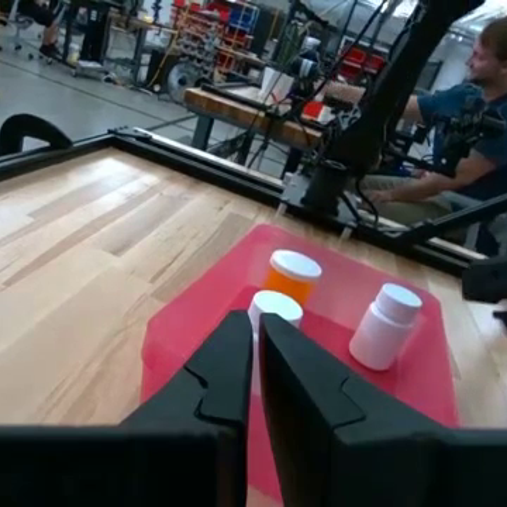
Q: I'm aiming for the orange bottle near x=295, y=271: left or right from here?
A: Right, that's it.
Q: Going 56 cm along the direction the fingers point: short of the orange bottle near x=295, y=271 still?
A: no
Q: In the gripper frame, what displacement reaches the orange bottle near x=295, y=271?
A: The gripper should go 5.4 cm right, 8.6 cm down and 26.2 cm forward.
